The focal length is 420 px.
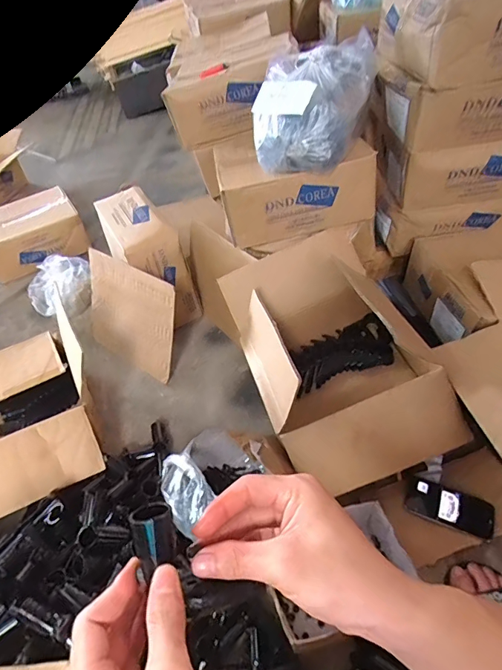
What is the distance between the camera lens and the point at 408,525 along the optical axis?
73.3 cm

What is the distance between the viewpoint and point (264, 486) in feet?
0.956

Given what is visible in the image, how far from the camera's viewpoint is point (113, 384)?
3.435 feet

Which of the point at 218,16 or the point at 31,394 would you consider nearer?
the point at 31,394

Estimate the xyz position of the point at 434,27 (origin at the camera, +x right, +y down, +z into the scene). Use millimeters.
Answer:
(323, -543, 733)

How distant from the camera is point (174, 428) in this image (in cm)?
92.2

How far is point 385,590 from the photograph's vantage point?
25.1 cm

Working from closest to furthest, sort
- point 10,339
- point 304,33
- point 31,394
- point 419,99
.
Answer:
1. point 419,99
2. point 31,394
3. point 10,339
4. point 304,33

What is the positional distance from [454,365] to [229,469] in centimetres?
45.8

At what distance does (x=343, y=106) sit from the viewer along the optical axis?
784mm

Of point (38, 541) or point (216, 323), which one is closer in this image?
point (38, 541)

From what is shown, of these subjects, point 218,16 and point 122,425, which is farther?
point 218,16

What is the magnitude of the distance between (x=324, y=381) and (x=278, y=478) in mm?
654

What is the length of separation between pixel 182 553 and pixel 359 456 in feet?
1.686

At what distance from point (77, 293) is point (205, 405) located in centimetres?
56.2

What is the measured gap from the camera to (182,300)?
1125mm

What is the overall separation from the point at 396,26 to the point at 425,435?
0.817m

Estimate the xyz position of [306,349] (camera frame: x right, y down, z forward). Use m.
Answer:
(0.133, 0.035, 1.000)

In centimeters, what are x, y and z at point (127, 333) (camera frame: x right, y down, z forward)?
(-32.4, -0.5, 108.9)

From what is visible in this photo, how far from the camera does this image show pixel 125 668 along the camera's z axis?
25.8cm

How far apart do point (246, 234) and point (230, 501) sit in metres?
0.718

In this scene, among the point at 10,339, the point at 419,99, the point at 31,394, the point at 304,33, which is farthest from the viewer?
the point at 304,33

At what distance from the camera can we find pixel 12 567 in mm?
616
